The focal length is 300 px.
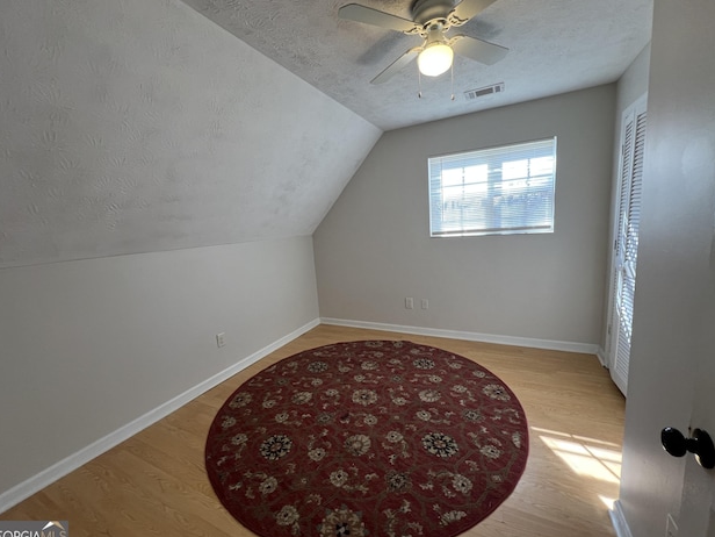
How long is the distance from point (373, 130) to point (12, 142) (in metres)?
2.81

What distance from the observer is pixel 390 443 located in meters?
1.91

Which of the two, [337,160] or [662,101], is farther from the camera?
[337,160]

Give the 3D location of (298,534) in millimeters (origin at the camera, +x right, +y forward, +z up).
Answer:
(-269, 1390, -1216)

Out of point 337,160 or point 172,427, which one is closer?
point 172,427

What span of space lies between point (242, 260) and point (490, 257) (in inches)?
102

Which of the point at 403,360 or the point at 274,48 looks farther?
the point at 403,360

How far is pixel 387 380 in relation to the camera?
2.66 meters

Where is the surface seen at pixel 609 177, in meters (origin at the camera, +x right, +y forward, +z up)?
(2.20, 2.67, 0.79)

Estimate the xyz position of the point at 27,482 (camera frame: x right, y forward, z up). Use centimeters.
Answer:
(-185, 170, -120)

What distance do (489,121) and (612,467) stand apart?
2885 millimetres

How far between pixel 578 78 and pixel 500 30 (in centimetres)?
114

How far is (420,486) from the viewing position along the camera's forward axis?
1598mm

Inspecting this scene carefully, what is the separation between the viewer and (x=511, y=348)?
319cm

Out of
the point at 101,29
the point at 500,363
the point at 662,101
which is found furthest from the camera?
the point at 500,363

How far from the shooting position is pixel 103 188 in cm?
174

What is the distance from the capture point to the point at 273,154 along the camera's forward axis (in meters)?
2.54

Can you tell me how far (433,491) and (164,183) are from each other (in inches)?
95.3

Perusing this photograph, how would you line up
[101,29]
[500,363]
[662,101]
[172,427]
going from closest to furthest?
[662,101]
[101,29]
[172,427]
[500,363]

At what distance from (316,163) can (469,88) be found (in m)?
1.50

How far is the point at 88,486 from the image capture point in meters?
1.73

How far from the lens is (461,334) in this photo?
349 centimetres

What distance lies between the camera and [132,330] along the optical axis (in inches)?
87.6
